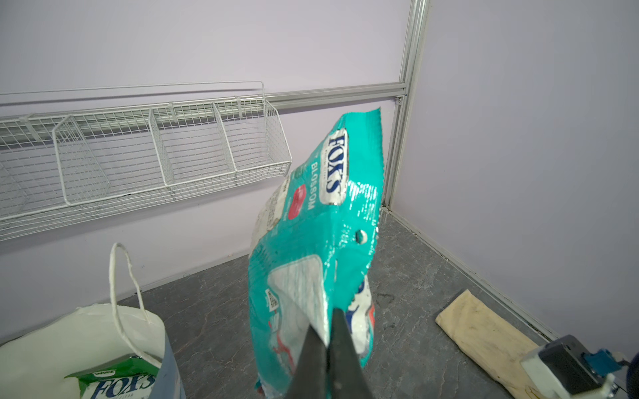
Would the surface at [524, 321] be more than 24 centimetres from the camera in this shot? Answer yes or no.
Yes.
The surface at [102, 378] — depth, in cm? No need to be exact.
About 26 centimetres.
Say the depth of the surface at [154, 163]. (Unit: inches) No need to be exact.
Somewhere near 19 inches.
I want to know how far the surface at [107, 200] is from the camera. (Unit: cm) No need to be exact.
The surface at [107, 200] sits about 32 centimetres away.
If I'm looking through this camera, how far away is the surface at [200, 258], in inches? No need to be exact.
About 25 inches from the camera.
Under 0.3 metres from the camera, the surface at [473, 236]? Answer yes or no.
No.
